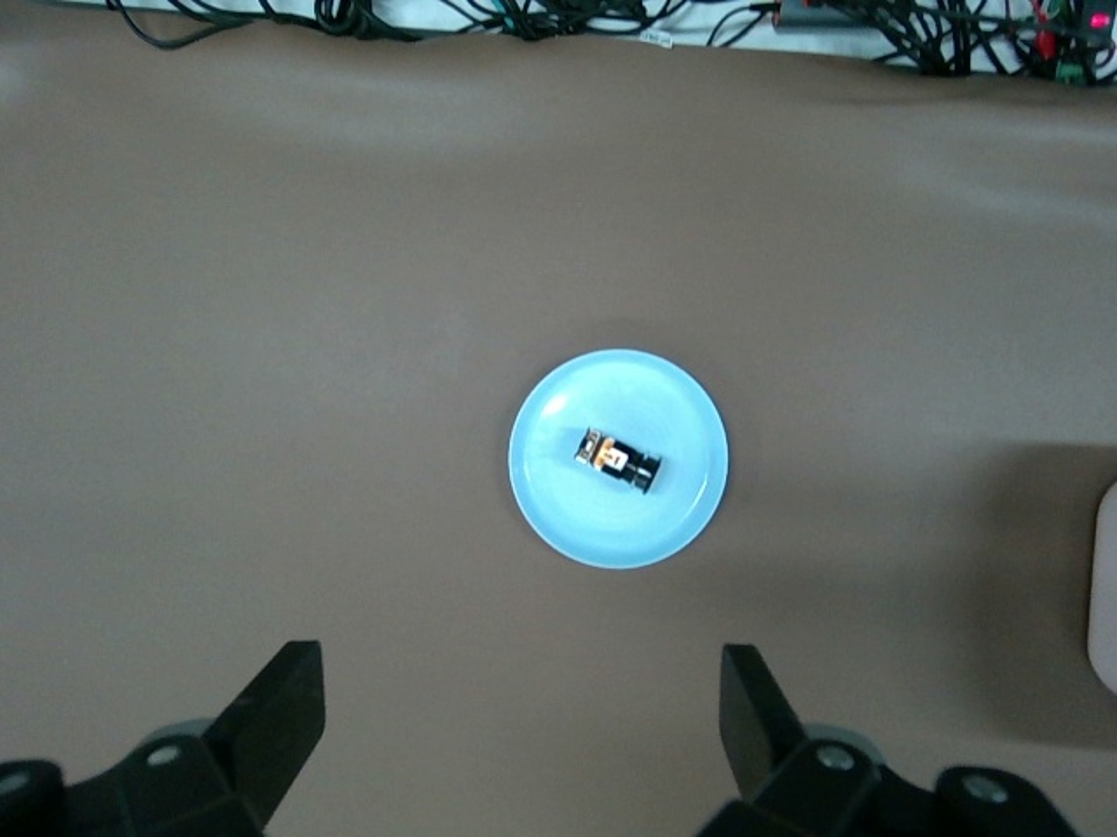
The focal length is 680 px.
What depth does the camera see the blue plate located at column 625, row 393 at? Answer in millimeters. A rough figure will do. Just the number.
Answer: 588
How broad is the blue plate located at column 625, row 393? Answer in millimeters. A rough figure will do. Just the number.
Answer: 186
